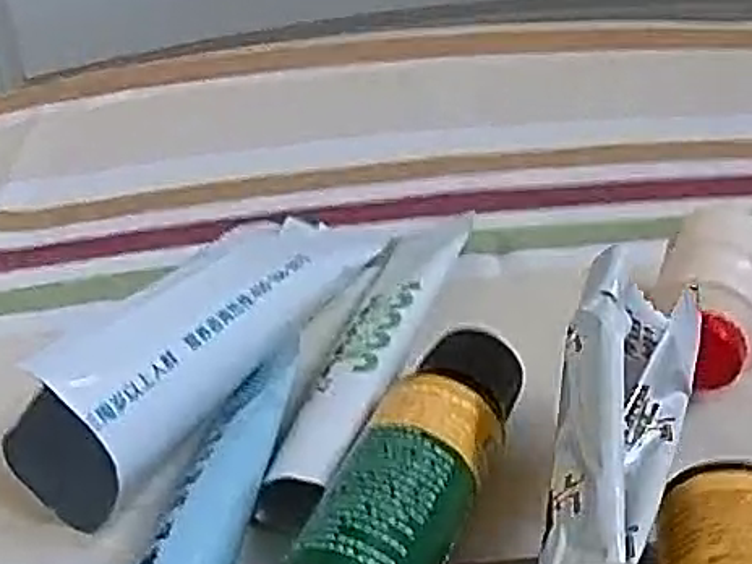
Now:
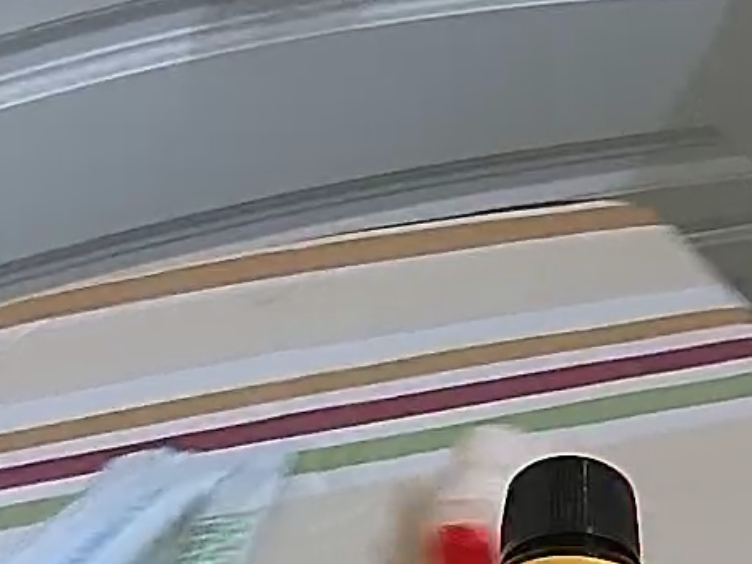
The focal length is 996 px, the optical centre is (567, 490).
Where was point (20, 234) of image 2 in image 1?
[82, 39]
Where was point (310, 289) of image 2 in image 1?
[450, 74]
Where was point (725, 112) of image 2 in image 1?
out of view
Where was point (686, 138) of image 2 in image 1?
out of view
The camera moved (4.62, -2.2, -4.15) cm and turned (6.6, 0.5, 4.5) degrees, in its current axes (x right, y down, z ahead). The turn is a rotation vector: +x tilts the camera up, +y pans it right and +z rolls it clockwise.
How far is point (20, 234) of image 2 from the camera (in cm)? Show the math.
Same point in image 1: (82, 39)
Lens distortion: too large to triangulate
Depth by eye ≈ 60.9 cm
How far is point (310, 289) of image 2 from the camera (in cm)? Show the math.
Same point in image 1: (450, 74)
Lens distortion: too large to triangulate
Depth by eye ≈ 36.3 cm
